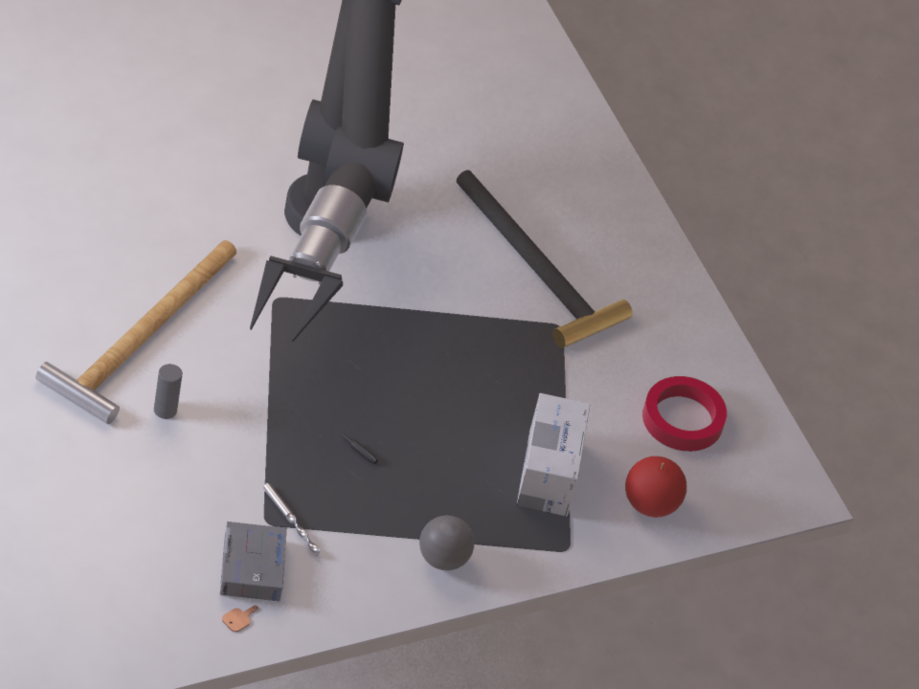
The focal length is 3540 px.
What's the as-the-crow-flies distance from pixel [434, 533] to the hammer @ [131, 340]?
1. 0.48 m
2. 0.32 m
1

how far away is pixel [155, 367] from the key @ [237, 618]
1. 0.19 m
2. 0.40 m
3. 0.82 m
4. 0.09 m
2

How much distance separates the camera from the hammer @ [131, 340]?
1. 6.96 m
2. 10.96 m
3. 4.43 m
3

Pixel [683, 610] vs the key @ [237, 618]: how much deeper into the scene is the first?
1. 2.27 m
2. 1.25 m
2

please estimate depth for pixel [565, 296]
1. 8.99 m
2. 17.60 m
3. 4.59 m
3

